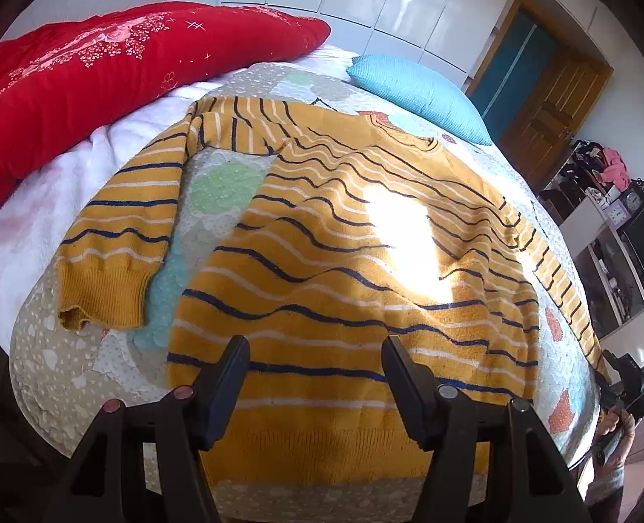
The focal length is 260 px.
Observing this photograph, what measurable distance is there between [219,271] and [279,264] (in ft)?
0.143

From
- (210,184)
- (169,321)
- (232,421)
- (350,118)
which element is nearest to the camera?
(232,421)

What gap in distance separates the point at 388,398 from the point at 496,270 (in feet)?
0.758

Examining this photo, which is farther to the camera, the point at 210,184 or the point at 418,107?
the point at 418,107

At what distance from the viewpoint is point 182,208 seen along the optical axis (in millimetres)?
205

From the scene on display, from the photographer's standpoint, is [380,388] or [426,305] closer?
[380,388]

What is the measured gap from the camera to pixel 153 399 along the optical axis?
115 millimetres

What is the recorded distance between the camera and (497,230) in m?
0.334

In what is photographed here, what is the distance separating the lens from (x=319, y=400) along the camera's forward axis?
5.35 inches

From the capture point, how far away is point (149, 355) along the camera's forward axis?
12.7 cm

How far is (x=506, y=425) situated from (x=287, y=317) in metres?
0.129

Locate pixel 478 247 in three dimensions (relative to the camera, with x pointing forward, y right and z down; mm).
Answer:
(259, 178, -17)

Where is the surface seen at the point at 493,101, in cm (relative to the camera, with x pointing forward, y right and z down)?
(219.1, 206.8, -194.3)

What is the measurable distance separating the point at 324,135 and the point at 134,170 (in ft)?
0.803

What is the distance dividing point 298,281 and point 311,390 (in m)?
0.078

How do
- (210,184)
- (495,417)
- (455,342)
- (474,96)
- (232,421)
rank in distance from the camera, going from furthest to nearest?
1. (474,96)
2. (210,184)
3. (455,342)
4. (232,421)
5. (495,417)

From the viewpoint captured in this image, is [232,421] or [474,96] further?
[474,96]

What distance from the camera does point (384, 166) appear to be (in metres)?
0.328

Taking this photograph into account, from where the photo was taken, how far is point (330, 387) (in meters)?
0.142

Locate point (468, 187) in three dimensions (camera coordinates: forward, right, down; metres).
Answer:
(0.377, 0.246, -0.125)

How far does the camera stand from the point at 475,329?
0.607 ft

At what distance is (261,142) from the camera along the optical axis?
0.278 meters

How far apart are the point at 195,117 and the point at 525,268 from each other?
503 mm
